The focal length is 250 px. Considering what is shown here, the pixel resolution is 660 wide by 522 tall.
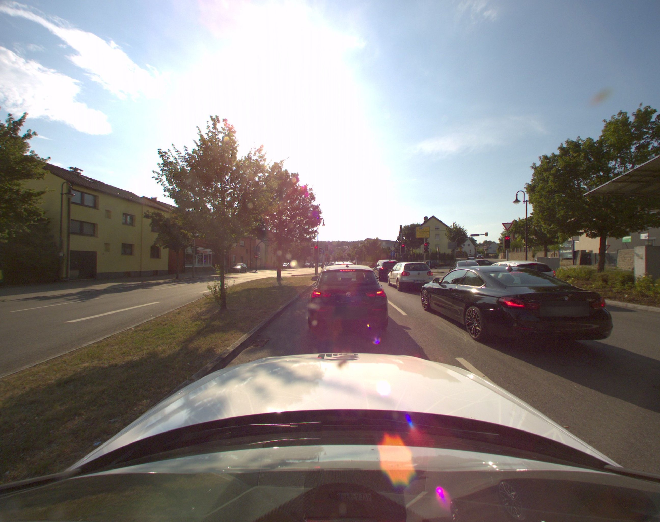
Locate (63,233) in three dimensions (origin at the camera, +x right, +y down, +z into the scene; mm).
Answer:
(-19027, -1769, 17296)

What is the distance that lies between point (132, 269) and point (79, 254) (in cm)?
475

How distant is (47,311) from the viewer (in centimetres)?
817

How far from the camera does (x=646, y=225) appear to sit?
44.4ft

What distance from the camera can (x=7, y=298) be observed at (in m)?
11.1

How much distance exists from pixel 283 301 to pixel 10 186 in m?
14.7

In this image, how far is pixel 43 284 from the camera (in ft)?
53.0

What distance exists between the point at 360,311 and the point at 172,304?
7.77m

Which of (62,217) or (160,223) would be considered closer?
(62,217)

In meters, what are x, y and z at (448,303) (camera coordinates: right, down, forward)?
(3.59, 1.38, 7.78)

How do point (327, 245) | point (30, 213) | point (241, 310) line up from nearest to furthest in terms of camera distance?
point (241, 310), point (30, 213), point (327, 245)

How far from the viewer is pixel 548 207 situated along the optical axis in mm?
13956

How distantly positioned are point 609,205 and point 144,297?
22.9 m

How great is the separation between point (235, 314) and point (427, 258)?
176 ft

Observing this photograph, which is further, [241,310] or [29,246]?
[29,246]

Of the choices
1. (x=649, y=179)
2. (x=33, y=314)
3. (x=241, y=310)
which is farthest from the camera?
(x=649, y=179)

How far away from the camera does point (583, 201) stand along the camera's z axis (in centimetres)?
1275

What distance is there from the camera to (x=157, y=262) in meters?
26.5

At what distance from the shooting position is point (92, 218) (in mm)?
19328

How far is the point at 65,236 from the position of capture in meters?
17.5

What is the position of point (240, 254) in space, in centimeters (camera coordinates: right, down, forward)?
(-1844, -93, 4852)

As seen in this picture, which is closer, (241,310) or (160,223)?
(241,310)

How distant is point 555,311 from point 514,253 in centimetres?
7593
